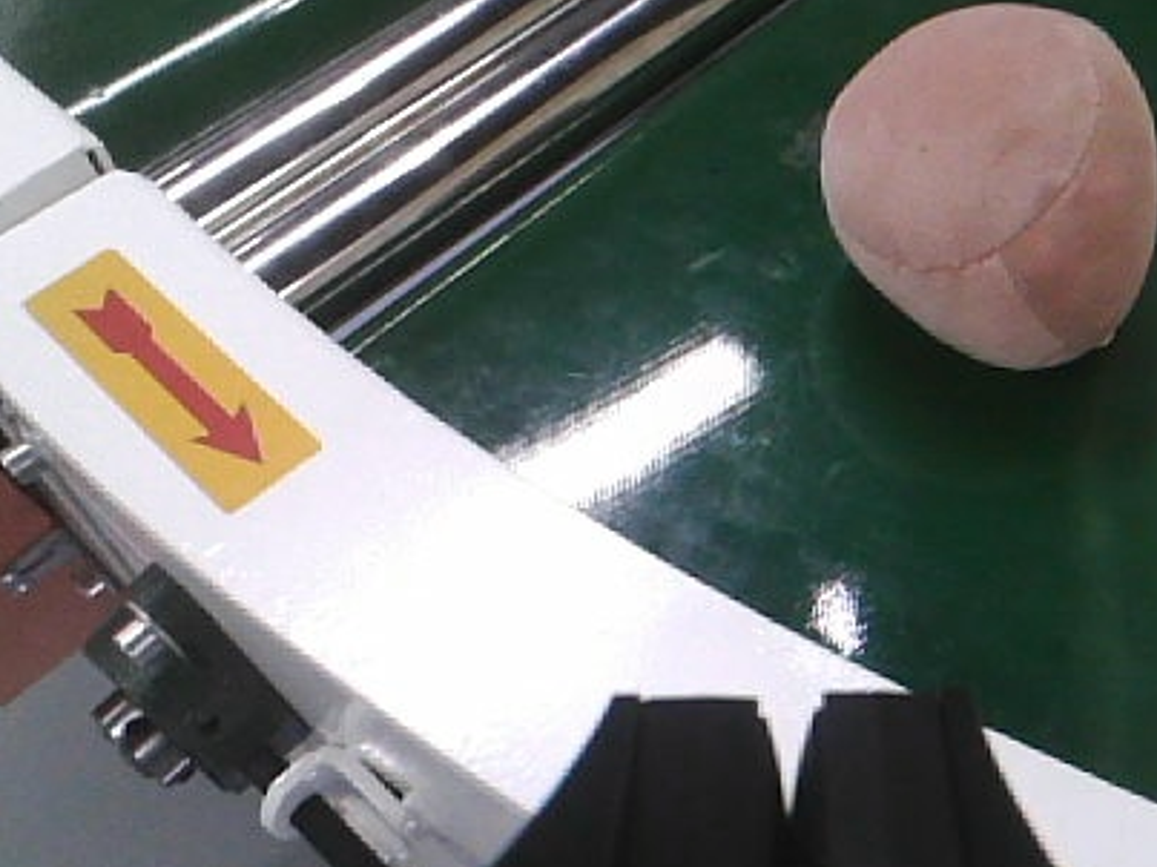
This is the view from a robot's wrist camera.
### is the yellow label located at (211, 417) over 50 mm wide
No.

### Compute the depth of the yellow label located at (211, 417) in camera coordinates.
325 mm.

